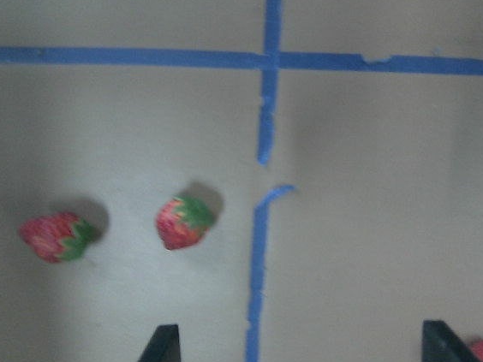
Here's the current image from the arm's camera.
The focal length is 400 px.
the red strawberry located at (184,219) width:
3.2 centimetres
